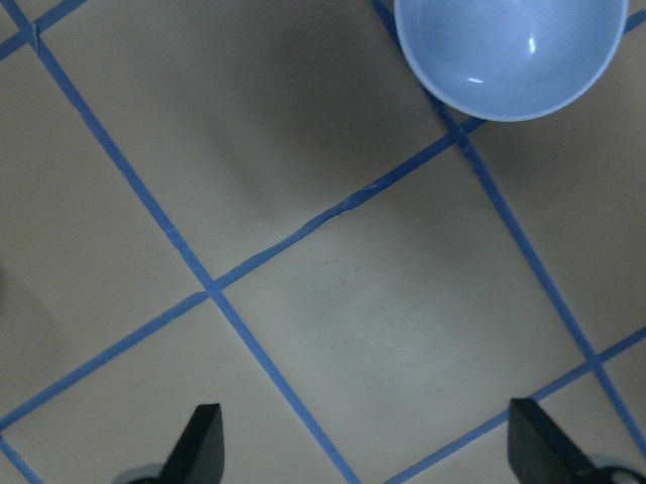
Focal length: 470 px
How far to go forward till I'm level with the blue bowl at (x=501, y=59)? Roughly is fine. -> About 20 centimetres.
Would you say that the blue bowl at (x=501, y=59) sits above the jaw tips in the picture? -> Yes.
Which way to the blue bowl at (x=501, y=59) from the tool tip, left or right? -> Confirmed: right.
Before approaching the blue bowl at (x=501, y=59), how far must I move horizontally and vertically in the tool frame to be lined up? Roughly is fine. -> It's 11 centimetres to the right and 17 centimetres up in the gripper's frame.
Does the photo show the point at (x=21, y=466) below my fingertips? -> Yes.
